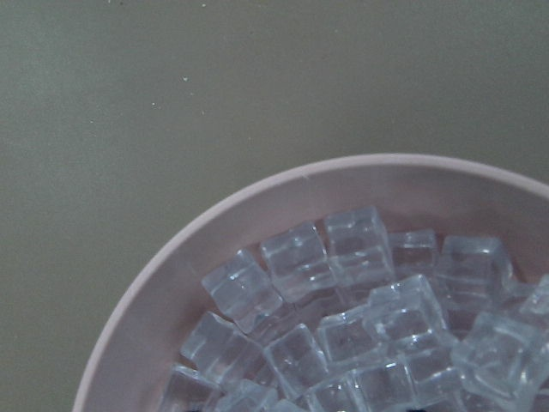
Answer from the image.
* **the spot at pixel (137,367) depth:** 15 centimeters
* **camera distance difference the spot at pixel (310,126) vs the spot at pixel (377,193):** 8 centimeters
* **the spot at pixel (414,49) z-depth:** 22 centimeters
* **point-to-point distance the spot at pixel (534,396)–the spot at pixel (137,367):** 14 centimeters
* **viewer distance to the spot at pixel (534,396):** 13 centimeters
